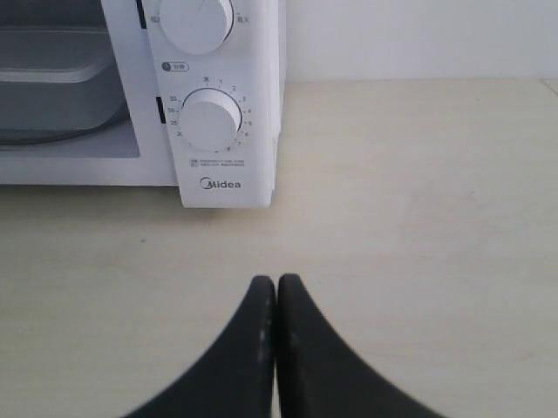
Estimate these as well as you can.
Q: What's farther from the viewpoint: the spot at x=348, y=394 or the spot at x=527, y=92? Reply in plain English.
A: Seen from the camera, of the spot at x=348, y=394 and the spot at x=527, y=92 the further one is the spot at x=527, y=92.
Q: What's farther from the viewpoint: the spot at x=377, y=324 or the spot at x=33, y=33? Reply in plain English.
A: Seen from the camera, of the spot at x=377, y=324 and the spot at x=33, y=33 the further one is the spot at x=33, y=33.
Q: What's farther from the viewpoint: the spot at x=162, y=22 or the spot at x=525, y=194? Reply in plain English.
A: Seen from the camera, of the spot at x=162, y=22 and the spot at x=525, y=194 the further one is the spot at x=525, y=194.
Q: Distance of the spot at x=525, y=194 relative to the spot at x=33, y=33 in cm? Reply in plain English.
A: The real-world distance between the spot at x=33, y=33 and the spot at x=525, y=194 is approximately 54.9 cm.
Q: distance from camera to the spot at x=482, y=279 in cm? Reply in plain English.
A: From the look of it, the spot at x=482, y=279 is 34.0 cm from the camera.
